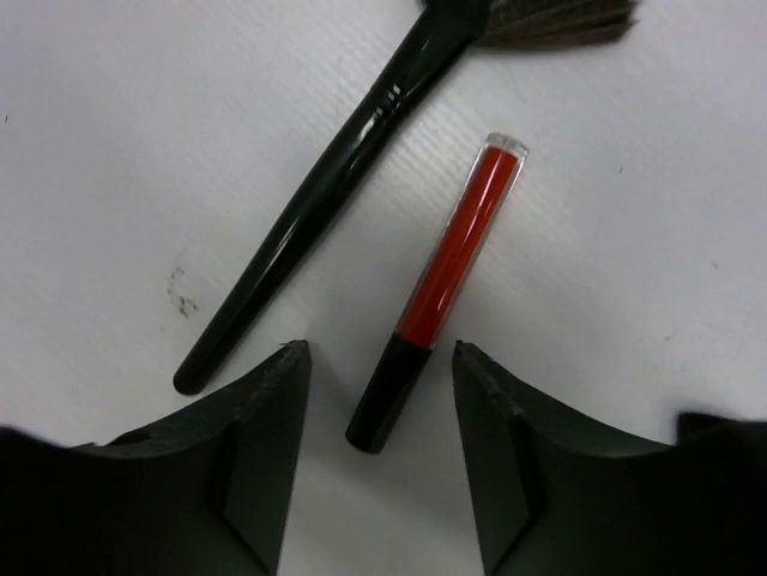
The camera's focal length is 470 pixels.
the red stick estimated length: 11 centimeters
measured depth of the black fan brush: 14 centimeters
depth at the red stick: 14 centimeters
